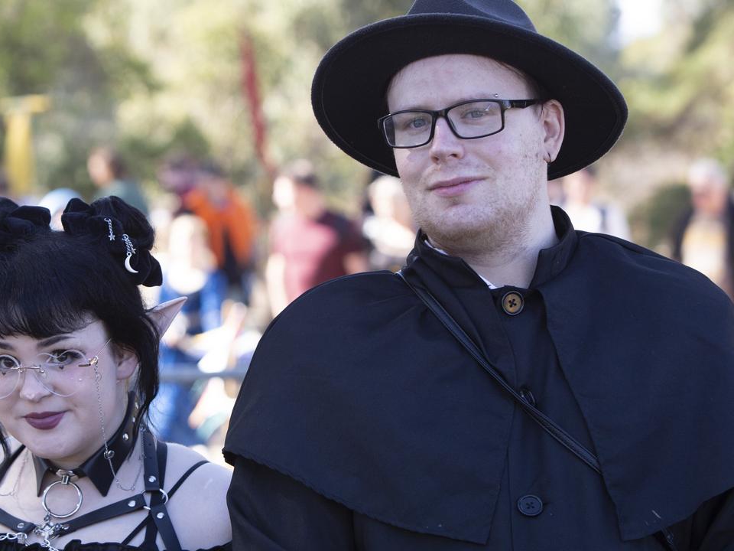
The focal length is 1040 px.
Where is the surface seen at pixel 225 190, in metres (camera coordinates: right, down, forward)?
(-1.54, -0.93, 11.31)

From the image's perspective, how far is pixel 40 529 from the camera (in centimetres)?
238

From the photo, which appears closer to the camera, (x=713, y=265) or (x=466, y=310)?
(x=466, y=310)

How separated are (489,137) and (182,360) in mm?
5371

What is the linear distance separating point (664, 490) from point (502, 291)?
1.83 ft

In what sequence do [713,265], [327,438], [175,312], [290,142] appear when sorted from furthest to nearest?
[290,142]
[713,265]
[175,312]
[327,438]

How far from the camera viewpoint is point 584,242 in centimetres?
256

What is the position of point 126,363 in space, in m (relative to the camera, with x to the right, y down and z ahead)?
(-0.59, 0.21, 2.54)

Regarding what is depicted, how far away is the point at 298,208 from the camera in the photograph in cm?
758

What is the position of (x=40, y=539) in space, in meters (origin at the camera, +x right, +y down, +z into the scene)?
(-0.75, 0.60, 2.37)

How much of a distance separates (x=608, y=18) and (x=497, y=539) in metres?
20.8

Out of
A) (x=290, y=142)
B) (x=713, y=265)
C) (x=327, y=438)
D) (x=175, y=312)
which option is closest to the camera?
(x=327, y=438)

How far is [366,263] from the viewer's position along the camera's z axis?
24.8 ft

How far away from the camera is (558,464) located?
2.17 m

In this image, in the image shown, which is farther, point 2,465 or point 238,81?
point 238,81

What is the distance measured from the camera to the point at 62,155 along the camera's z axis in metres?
25.5

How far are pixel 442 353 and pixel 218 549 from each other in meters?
0.70

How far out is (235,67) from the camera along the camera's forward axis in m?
24.9

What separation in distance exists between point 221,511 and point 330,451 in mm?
406

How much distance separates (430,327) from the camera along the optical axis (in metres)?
2.36

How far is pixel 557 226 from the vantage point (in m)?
2.61

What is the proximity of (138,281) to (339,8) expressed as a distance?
18544mm

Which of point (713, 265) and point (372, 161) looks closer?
point (372, 161)
